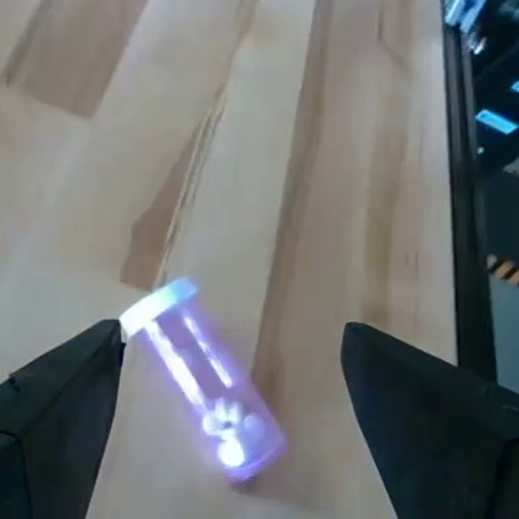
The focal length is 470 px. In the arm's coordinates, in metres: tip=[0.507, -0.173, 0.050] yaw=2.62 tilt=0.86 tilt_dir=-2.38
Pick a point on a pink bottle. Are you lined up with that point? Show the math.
Pink bottle: at (165, 322)
Going straight down, the gripper lands at: (189, 382)
Gap right in the image ≈ -0.009 m
Gap up in the image ≈ 0.016 m
Image right, in the arm's axes = (cos(yaw), sin(yaw)) = (cos(2.62), sin(2.62)) = (-0.867, 0.498)
Image up, in the arm's axes = (-sin(yaw), cos(yaw)) = (-0.498, -0.867)
Move = gap right × image right + gap up × image up = -0.009 × (-0.867, 0.498) + 0.016 × (-0.498, -0.867) = (0.000, -0.018) m
Target = tip + move = (0.507, -0.173) + (0.000, -0.018) = (0.507, -0.191) m
Distance to move = √(0.000² + (-0.018)²) = 0.018 m
Lined up (within 0.02 m)? 0.018 < 0.02, so yes
